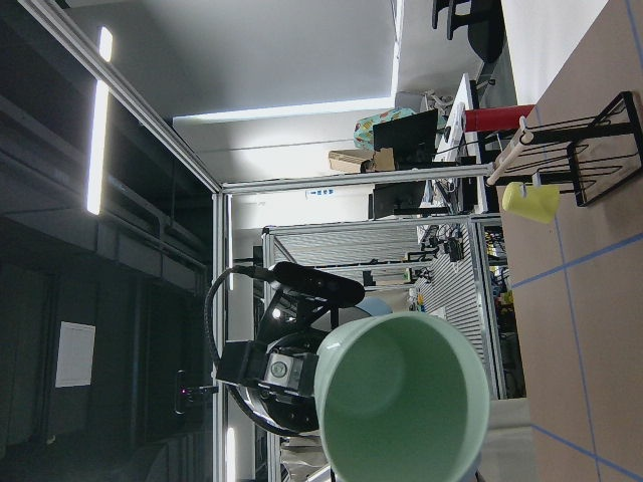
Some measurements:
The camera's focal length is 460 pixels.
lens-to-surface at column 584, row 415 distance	85.1 centimetres
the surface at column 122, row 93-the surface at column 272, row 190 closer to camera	the surface at column 122, row 93
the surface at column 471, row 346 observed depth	18.2 centimetres
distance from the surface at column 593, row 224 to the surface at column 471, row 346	75.3 centimetres
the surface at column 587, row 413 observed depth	84.1 centimetres
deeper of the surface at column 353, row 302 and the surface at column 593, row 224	the surface at column 593, row 224
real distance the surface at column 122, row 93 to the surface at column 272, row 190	60.3 centimetres
